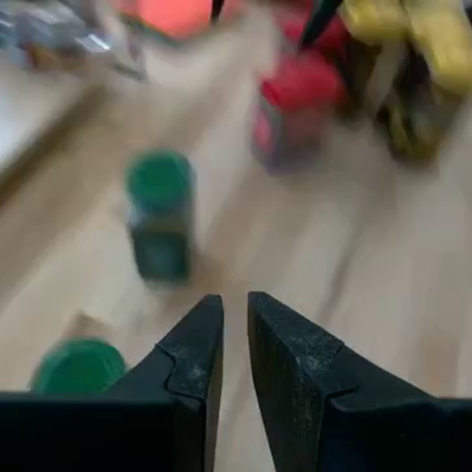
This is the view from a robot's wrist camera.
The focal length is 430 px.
> Is the green lid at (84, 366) to the left or right of the green-lidded jar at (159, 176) in the image?
Left.
> width of the green-lidded jar more than 2 centimetres? Reply YES or NO.
YES.
> To drag the green lid across to the green-lidded jar, does it go up or down in the image?
Up.
